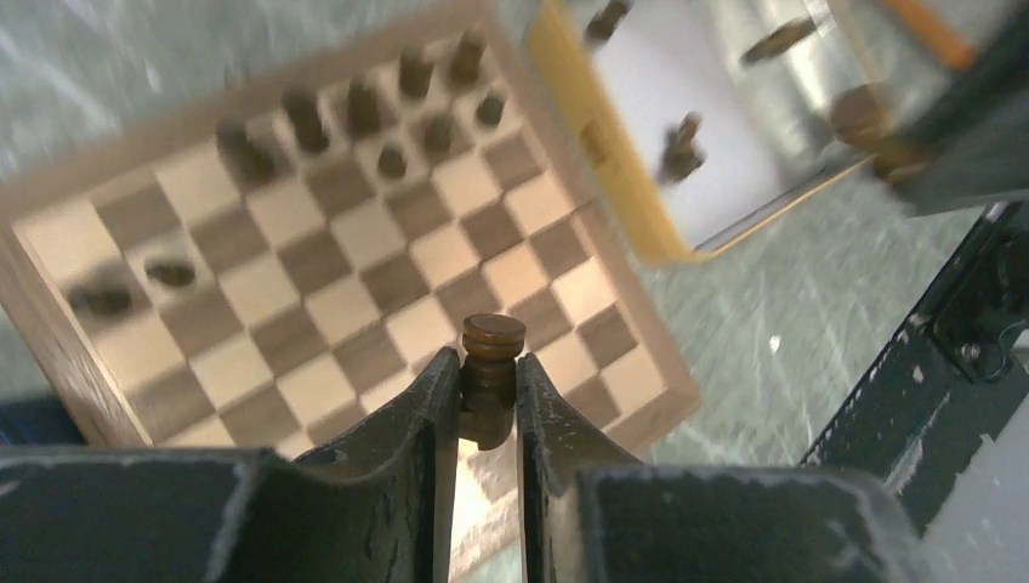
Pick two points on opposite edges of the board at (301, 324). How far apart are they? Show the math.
True size ≈ 28.7 cm
Endpoints: (76, 421), (592, 201)
Apparent size = √((592 - 76)² + (421 - 201)²) = 561 px
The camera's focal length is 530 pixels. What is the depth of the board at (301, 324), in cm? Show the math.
Distance from the camera = focal length · true size / apparent size = 530 · 28.7 / 561 = 27.1 cm
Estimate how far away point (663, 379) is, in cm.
32.0
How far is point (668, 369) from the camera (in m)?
0.321
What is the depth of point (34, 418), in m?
0.226
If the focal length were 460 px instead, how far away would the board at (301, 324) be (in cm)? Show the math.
Distance from the camera = focal length · true size / apparent size = 460 · 28.7 / 561 = 23.5 cm
